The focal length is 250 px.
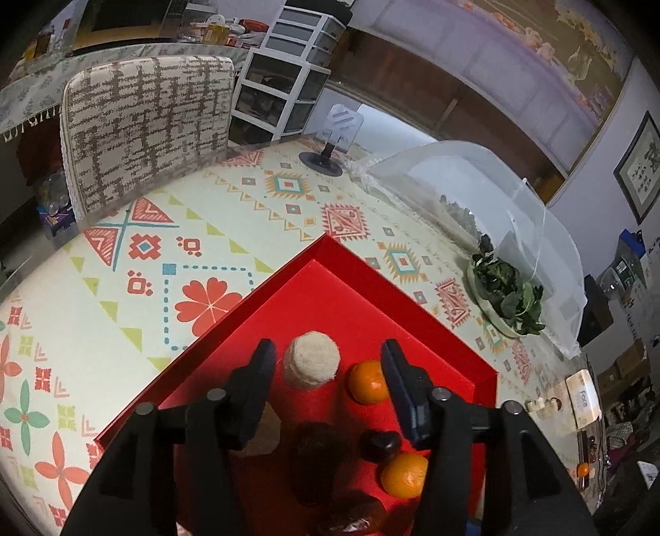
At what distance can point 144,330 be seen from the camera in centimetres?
13.7

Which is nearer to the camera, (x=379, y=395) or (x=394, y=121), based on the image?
(x=379, y=395)

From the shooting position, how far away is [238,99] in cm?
111.8

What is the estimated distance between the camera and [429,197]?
0.431 metres

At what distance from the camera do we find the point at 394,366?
93 mm

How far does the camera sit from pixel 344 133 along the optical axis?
14.06 inches

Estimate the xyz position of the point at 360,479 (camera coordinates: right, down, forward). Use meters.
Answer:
(0.021, 0.136, 0.131)

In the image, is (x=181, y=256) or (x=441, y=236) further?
(x=441, y=236)

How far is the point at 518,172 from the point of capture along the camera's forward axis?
109.7cm

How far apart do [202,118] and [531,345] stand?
81.5 cm

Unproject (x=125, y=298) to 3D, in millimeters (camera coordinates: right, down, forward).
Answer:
(-149, 15, 141)

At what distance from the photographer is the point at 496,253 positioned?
46.8cm

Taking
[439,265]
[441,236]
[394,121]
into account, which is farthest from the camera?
[394,121]

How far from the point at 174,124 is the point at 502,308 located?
0.640 metres

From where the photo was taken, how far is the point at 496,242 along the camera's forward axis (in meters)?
0.477

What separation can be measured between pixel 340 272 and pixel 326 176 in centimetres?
22.0

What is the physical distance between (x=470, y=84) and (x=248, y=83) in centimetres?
118.0

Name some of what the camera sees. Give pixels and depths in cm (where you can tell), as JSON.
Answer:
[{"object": "orange", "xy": [368, 382], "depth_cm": 15.7}, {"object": "red tray", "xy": [433, 326], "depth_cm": 22.1}, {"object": "pale cake", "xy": [312, 363], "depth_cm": 14.5}, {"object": "small white box", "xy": [582, 398]}, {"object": "patterned chair", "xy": [148, 128], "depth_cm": 30.3}, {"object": "clear mesh cover", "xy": [474, 190]}]
